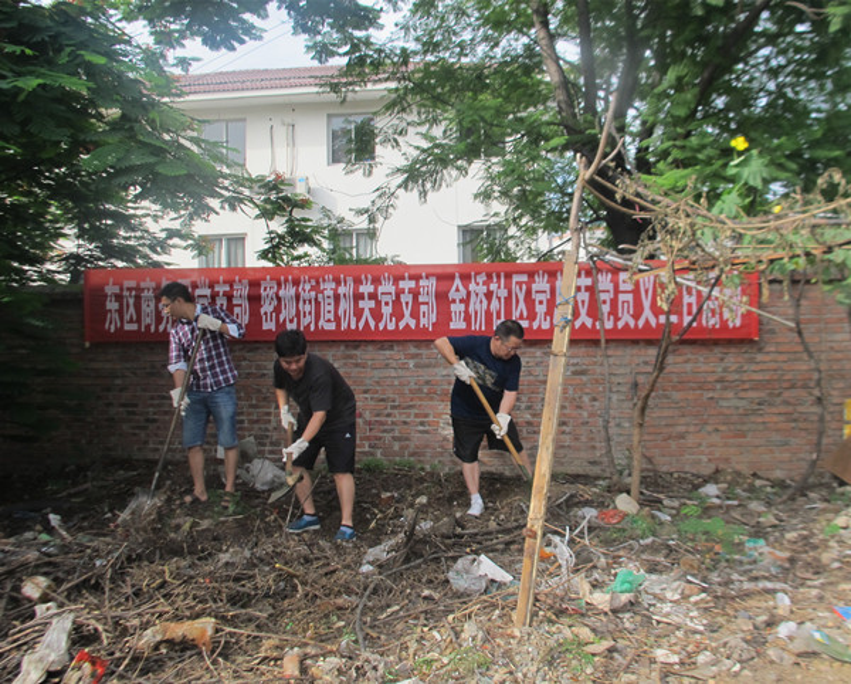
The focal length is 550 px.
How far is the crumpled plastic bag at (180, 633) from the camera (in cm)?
260.5
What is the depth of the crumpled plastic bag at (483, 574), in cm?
314.6
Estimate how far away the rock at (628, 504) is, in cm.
406.6
